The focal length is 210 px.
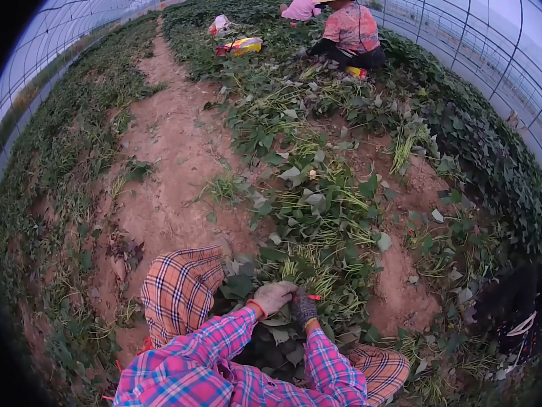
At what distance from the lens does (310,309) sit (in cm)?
51.1

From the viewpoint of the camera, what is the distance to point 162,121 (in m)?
1.235

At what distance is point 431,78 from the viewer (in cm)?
119.3

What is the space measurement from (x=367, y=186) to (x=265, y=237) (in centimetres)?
47.9

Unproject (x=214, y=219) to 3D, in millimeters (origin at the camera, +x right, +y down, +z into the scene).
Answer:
(-244, 69, 869)

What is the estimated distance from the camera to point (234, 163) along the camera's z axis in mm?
1083

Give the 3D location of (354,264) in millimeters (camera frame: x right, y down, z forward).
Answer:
(276, 203, 632)

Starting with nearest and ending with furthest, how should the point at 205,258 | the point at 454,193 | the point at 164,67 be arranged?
the point at 205,258
the point at 454,193
the point at 164,67

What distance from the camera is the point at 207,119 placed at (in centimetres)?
128.4

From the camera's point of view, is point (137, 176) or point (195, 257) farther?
point (137, 176)

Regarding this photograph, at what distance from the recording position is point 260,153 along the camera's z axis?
1.019 metres

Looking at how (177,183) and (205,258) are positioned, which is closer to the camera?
(205,258)

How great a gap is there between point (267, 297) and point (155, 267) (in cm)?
30.2

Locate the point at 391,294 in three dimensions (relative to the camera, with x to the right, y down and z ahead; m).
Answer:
(0.441, 0.345, 0.627)

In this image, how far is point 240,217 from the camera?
3.038 ft

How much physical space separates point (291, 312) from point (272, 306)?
0.099 meters

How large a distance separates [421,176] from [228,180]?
0.971 m

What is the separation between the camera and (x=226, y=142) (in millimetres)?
1180

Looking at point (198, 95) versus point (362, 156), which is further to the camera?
point (198, 95)

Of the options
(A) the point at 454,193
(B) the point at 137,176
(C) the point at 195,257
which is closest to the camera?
(C) the point at 195,257

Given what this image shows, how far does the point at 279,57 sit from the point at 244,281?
173.6 centimetres

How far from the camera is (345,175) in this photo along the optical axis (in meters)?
0.794

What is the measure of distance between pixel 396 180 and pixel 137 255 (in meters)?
1.276
